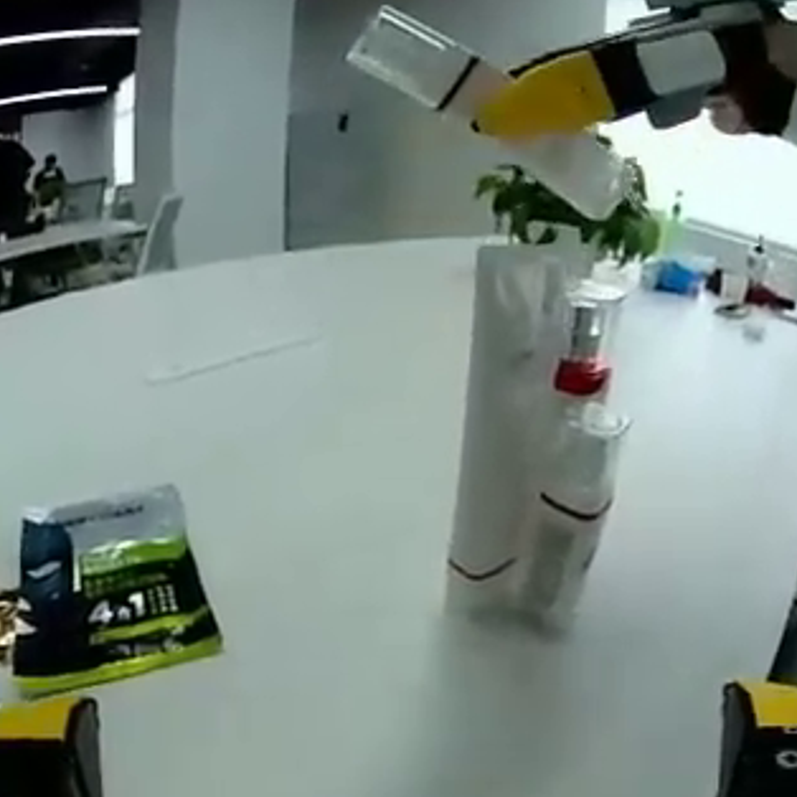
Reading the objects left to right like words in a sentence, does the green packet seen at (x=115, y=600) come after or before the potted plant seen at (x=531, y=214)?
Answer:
before
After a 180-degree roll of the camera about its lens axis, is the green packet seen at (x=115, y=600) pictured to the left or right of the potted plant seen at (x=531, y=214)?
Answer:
right
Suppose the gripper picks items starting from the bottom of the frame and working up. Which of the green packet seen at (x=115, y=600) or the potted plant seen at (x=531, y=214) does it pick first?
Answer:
the green packet
